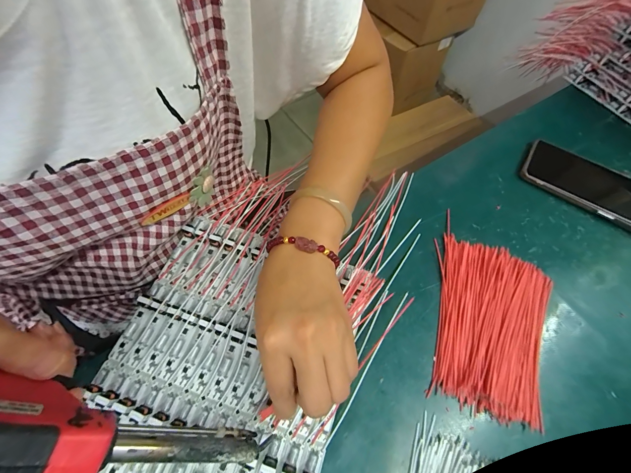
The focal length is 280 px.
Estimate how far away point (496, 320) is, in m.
0.263
